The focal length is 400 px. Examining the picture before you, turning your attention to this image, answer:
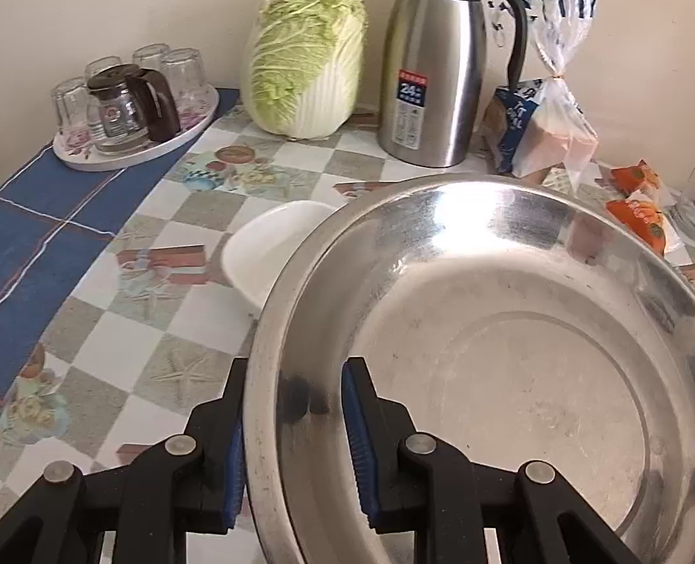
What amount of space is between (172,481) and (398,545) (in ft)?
0.271

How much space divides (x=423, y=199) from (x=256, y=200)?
0.289m

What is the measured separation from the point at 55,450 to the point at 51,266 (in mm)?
206

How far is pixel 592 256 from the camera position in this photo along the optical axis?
181 mm

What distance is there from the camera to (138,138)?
0.458 metres

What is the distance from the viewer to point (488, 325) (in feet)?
0.537

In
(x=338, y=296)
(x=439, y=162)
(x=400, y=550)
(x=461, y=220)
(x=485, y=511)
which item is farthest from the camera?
(x=439, y=162)

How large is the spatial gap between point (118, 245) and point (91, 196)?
115 mm

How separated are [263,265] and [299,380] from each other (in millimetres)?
217

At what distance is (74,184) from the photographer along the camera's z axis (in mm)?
428

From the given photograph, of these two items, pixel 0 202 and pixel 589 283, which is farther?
pixel 0 202

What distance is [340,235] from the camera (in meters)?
0.138

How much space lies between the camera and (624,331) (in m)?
0.170

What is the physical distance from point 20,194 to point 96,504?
1.840 feet

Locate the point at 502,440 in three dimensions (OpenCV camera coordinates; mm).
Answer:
(60, 59, 135)

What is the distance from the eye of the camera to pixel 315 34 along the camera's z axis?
365 millimetres

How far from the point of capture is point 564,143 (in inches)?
15.36

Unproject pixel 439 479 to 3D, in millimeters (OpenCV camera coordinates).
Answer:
(18, 37, 67)

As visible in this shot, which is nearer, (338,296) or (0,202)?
(338,296)

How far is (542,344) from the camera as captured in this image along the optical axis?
0.162 metres

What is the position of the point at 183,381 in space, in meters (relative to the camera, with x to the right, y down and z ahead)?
(-0.123, 0.077, 0.279)

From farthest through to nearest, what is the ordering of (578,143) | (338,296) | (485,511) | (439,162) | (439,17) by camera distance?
(439,162) > (578,143) > (439,17) > (338,296) > (485,511)

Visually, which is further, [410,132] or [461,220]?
[410,132]
